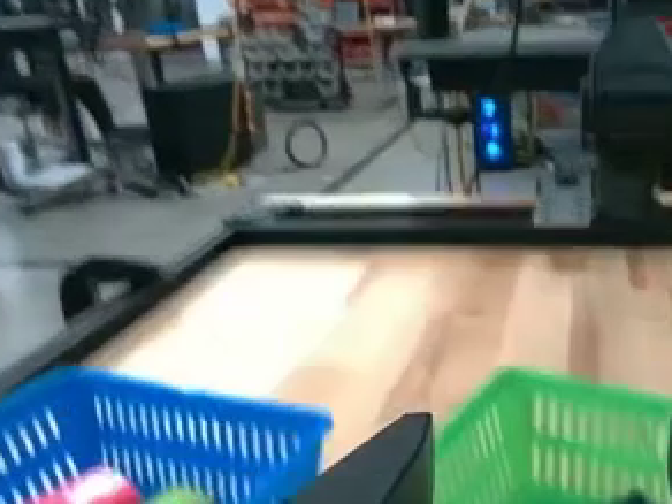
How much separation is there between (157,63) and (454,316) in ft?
15.376

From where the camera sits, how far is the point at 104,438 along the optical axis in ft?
1.215

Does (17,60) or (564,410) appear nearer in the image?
(564,410)

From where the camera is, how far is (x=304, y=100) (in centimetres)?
503.8

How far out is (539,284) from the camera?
21.89 inches

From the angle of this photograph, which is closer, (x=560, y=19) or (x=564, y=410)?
(x=564, y=410)

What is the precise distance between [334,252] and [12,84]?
399.5 cm

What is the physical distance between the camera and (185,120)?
4.227 metres

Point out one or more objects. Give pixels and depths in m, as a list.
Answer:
- green tray [548, 461]: 0.319 m

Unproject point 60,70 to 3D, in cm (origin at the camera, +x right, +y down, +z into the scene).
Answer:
(-138.4, -93.1, 429.5)

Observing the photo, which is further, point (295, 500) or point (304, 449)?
point (304, 449)

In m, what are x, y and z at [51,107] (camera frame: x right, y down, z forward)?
(-1.465, -0.756, 4.388)

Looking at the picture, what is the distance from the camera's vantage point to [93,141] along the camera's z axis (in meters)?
4.718

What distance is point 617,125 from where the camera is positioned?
1.896ft

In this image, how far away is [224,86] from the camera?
4270 mm

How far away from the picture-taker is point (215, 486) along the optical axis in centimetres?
33.9

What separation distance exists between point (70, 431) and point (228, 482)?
8.3 cm

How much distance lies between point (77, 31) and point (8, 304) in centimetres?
171.8
